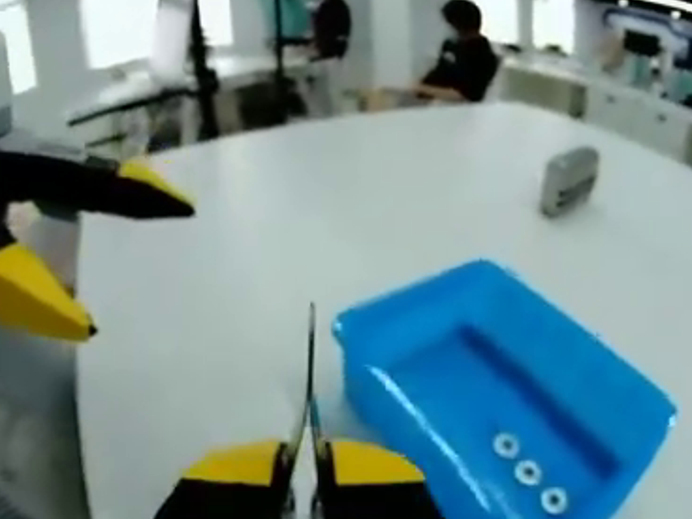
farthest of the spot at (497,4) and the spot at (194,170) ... the spot at (497,4)
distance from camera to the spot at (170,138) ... 2001 mm
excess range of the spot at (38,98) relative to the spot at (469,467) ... 2533 mm
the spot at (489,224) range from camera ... 411 mm
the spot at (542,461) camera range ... 182 mm
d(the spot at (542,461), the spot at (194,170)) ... 565 mm
